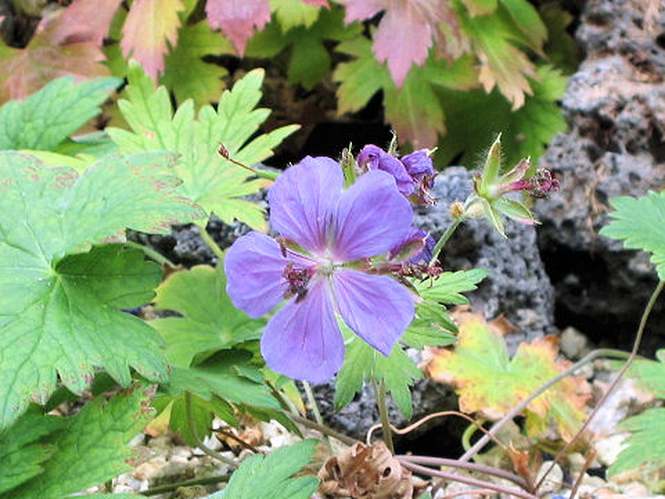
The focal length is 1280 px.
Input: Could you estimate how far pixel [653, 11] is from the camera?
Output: 42.7 cm
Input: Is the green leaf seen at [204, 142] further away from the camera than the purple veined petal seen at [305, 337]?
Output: Yes
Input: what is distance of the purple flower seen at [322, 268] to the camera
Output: 25.0 cm
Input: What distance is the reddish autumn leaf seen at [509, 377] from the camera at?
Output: 34.1 cm
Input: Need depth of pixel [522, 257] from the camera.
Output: 37.5 cm
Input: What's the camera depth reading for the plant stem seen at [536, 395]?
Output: 32.6 cm
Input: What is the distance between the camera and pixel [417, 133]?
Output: 43.7 cm
